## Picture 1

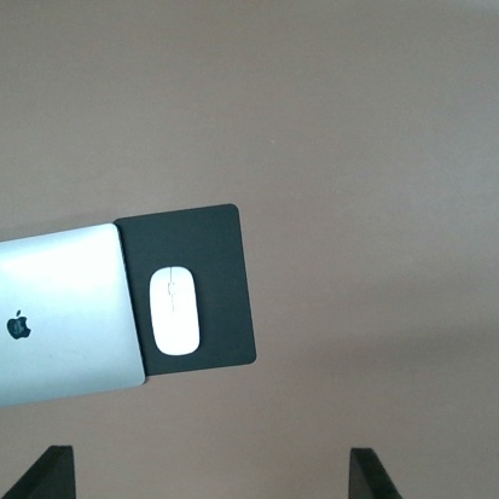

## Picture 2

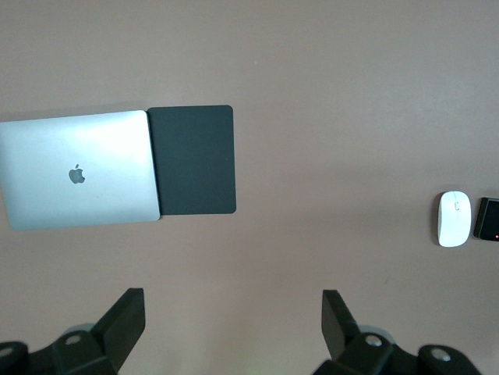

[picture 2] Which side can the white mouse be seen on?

right

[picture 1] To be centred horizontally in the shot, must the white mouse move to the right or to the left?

right

